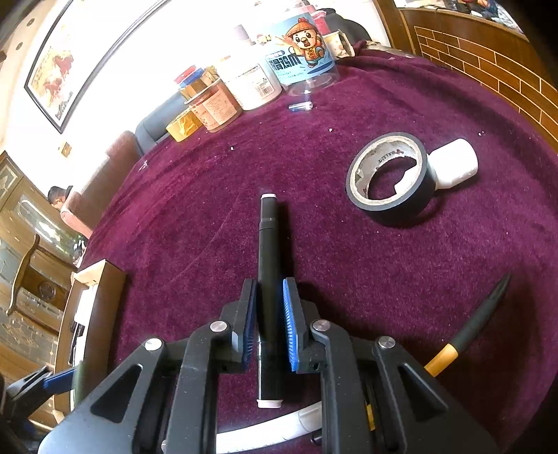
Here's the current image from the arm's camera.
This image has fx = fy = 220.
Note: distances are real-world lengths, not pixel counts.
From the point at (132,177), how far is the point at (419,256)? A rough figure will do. Close to 27 in.
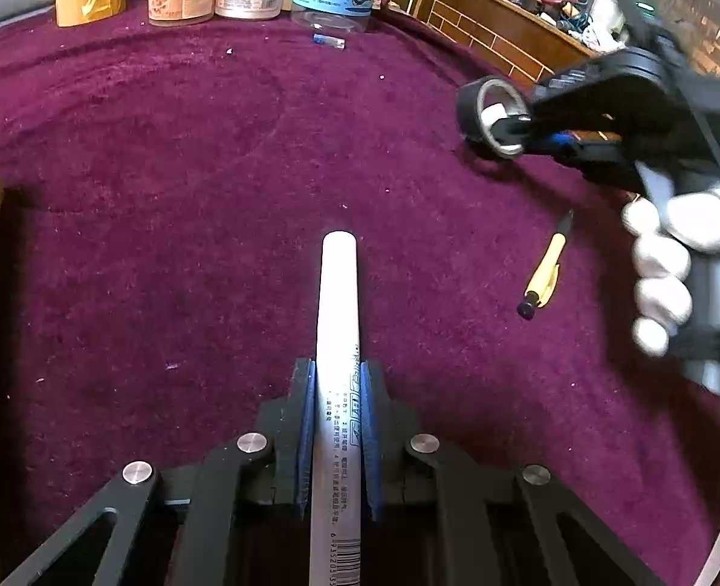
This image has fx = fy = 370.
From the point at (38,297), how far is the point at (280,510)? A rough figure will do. Close to 5 in.
